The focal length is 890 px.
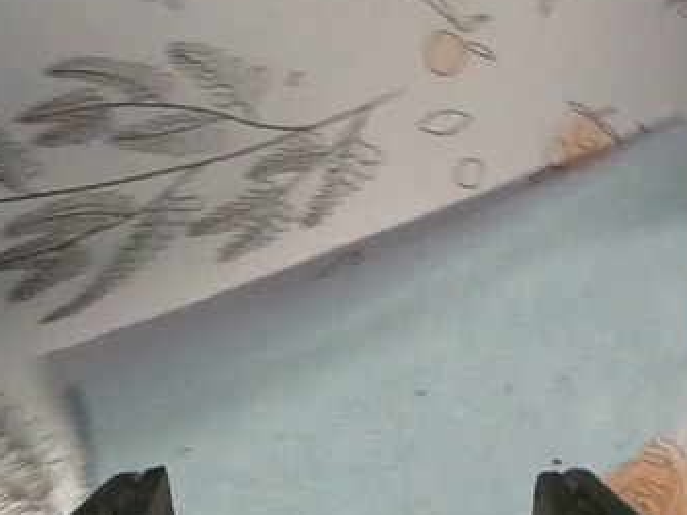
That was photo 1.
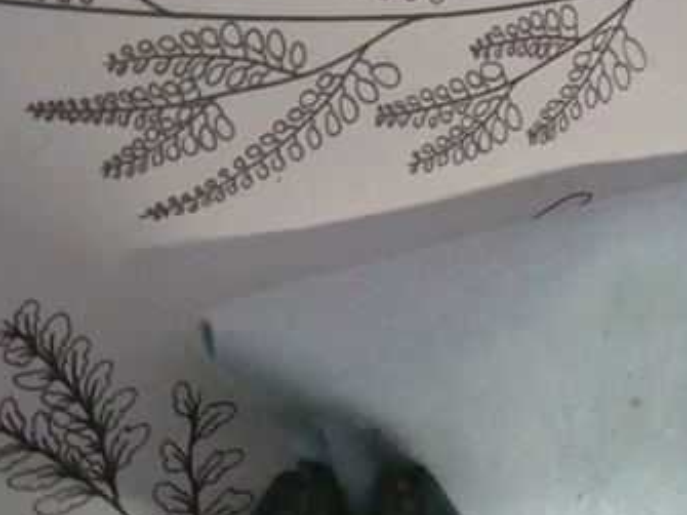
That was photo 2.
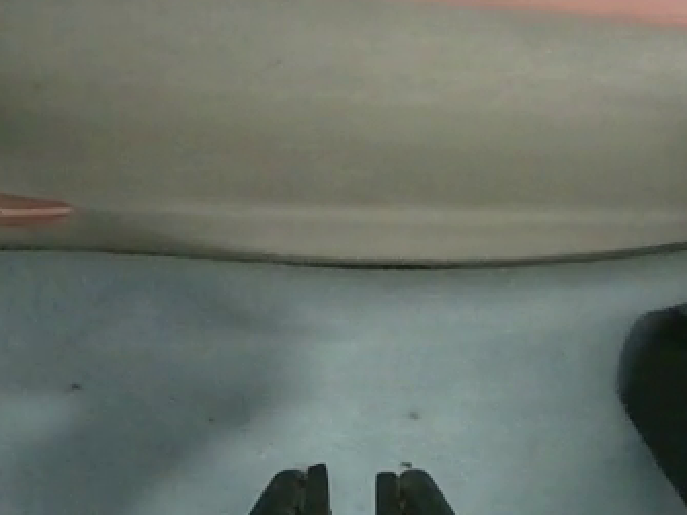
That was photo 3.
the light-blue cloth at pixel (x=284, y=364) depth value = 12 cm
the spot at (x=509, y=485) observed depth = 13 cm
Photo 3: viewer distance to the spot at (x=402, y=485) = 9 cm
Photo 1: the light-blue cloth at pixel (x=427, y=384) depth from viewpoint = 17 cm
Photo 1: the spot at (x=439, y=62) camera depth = 16 cm
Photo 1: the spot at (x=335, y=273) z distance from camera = 15 cm
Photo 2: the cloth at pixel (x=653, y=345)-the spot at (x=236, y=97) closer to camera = the spot at (x=236, y=97)
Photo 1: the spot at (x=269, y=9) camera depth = 14 cm
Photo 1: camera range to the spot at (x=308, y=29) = 14 cm
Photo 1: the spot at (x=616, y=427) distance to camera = 20 cm
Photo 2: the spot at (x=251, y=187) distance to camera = 9 cm
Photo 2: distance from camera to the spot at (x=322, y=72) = 9 cm
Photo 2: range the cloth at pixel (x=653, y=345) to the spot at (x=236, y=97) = 7 cm
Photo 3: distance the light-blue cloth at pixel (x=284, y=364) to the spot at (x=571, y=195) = 4 cm
